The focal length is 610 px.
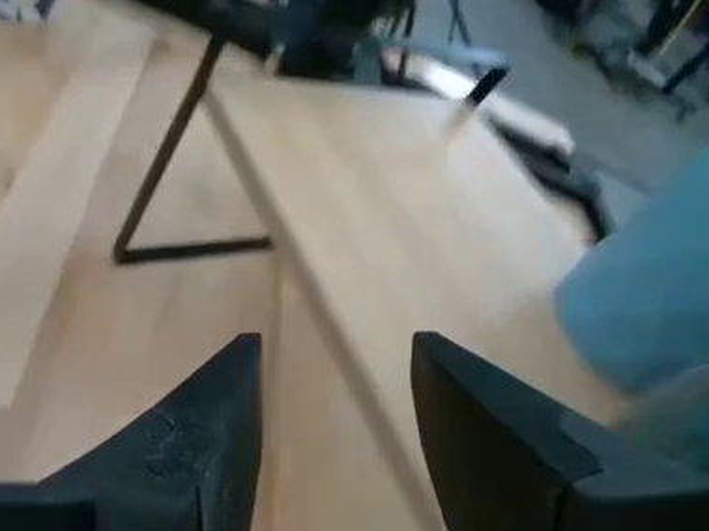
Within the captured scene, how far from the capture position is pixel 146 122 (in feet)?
1.471

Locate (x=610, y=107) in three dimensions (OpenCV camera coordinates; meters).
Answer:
(1.577, -0.984, 3.944)

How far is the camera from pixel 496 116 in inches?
30.37

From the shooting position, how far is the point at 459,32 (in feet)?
11.158

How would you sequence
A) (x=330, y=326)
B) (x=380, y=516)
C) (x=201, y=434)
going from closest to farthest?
1. (x=201, y=434)
2. (x=330, y=326)
3. (x=380, y=516)

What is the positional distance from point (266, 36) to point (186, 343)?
0.346m

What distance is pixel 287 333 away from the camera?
39.9 centimetres

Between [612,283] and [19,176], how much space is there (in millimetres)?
335

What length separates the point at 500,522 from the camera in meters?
0.076

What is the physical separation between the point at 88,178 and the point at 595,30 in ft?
15.368

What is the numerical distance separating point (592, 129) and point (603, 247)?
349.8 centimetres

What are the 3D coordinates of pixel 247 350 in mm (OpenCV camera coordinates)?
(-17, 13, 96)

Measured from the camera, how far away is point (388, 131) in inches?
12.77

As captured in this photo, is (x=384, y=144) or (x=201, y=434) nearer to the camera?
(x=201, y=434)

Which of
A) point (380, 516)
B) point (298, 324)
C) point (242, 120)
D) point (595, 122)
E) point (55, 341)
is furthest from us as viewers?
point (595, 122)

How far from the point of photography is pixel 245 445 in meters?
0.081

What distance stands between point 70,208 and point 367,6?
0.339 m

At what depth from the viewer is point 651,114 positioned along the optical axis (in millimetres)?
4306

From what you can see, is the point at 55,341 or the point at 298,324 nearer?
the point at 55,341

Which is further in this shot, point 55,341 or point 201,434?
point 55,341

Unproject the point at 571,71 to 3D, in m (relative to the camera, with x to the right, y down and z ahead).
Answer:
(1.363, -1.230, 3.998)

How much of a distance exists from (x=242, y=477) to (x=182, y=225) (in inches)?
13.60

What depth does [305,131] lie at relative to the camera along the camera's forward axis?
0.933 ft
